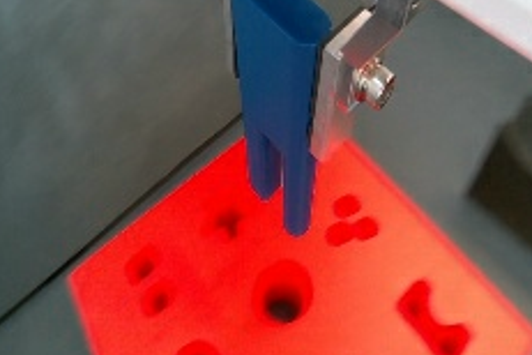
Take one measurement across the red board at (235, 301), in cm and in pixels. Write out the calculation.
True span ≈ 29.7 cm
Endpoints: (77, 301), (505, 301)
Span in the image = 505 - 77 = 428 px
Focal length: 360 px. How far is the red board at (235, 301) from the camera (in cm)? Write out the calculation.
Depth = focal length × true span / span in the image = 360 × 29.7 / 428 = 25.0 cm
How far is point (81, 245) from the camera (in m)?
0.326
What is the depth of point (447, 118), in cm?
39.2
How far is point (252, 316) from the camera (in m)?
0.245
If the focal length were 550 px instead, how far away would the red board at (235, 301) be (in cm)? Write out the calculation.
Depth = focal length × true span / span in the image = 550 × 29.7 / 428 = 38.2 cm
